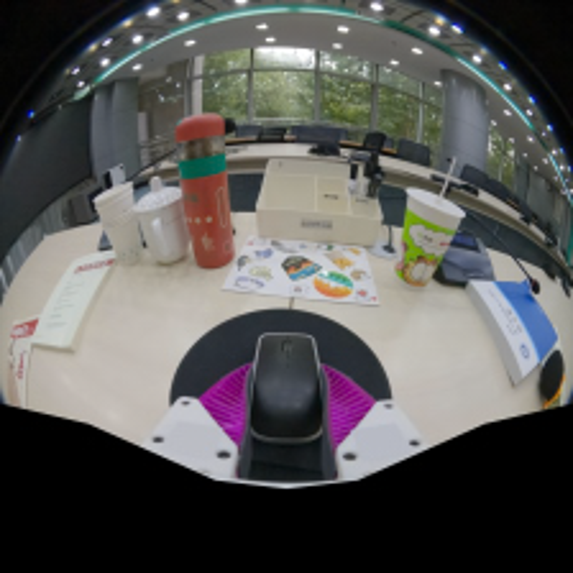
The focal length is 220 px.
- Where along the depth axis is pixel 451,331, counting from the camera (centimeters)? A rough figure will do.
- 24 cm
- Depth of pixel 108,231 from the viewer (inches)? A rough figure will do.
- 11 in
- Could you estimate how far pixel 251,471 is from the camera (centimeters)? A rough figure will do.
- 12 cm
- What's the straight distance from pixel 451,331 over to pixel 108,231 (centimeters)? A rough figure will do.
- 56 cm
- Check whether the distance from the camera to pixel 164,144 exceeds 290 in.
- no
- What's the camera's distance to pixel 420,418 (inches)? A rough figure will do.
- 6 in
